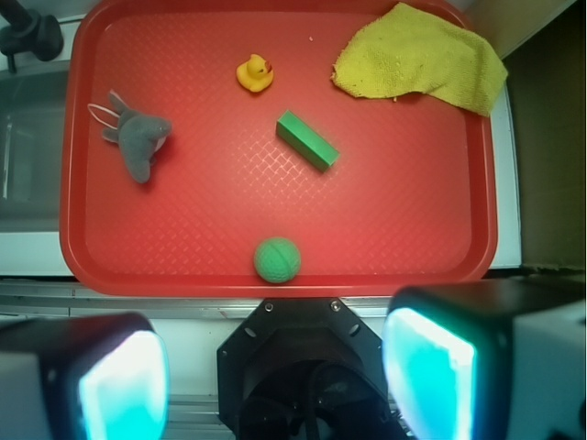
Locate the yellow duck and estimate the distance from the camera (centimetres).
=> (255, 73), 27.1 cm
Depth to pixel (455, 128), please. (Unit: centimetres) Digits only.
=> 28.7
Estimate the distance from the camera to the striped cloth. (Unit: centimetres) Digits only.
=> Striped cloth not found.
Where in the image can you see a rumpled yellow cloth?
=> (422, 60)
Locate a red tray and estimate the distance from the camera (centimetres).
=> (413, 229), 28.2 cm
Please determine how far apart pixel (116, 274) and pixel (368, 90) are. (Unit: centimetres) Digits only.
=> 29.3
